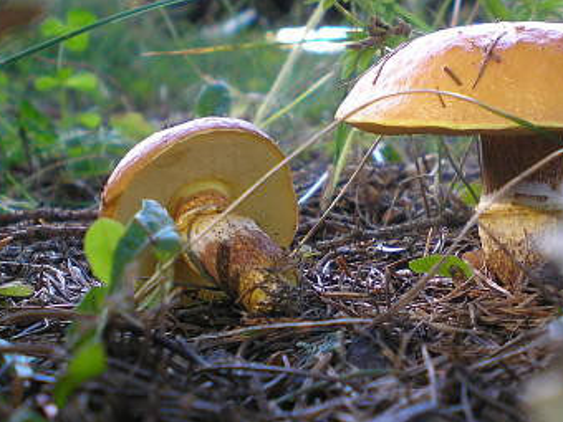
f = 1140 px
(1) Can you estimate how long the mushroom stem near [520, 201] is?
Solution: Probably 3.6 centimeters.
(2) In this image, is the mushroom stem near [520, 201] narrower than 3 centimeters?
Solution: Yep.
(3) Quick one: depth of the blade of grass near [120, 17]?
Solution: Close to 25.3 centimeters.
